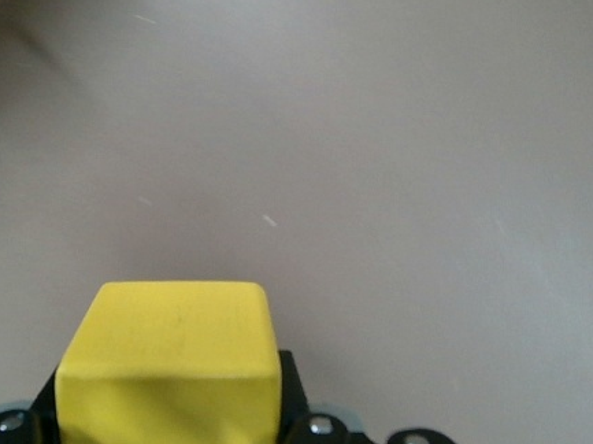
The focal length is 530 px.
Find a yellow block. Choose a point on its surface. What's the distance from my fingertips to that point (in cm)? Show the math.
Where the fingertips would meet: pixel (183, 378), depth ~ 16.4 cm
Yellow block: pixel (170, 376), depth ~ 11.6 cm
Forward = object depth - fingertip depth = 11.6 - 16.4 = -4.8 cm
Right of the fingertips ~ 0.0 cm
Down from the fingertips ~ -1.8 cm
Total distance = sqrt(forward**2 + right**2 + down**2) = sqrt((-4.8)**2 + 0.0**2 + (-1.8)**2) = 5.1 cm
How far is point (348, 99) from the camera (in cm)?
42.7
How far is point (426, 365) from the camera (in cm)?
46.2
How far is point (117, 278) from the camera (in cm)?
46.2
